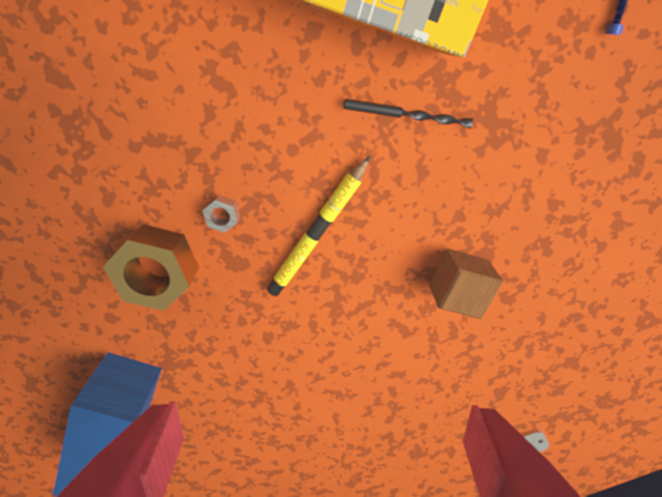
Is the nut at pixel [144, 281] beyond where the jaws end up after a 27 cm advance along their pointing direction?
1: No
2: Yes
1

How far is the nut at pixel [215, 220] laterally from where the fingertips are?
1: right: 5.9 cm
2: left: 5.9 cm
2

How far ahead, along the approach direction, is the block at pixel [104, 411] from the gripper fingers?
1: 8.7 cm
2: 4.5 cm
1

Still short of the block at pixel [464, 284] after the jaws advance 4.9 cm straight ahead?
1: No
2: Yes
2

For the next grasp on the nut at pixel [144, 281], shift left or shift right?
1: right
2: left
2

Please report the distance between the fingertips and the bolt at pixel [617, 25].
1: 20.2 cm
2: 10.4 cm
1

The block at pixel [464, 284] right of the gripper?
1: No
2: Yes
2

